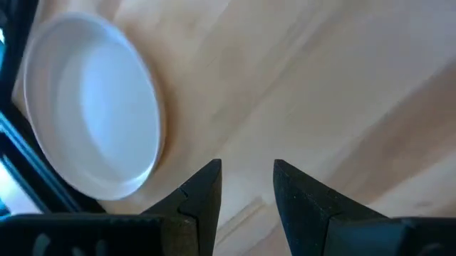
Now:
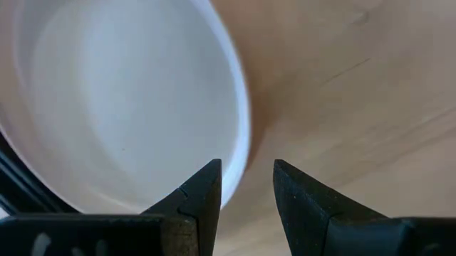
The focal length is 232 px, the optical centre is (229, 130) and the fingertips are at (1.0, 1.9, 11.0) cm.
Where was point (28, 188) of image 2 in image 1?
[45, 175]
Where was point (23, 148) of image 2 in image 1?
[46, 149]
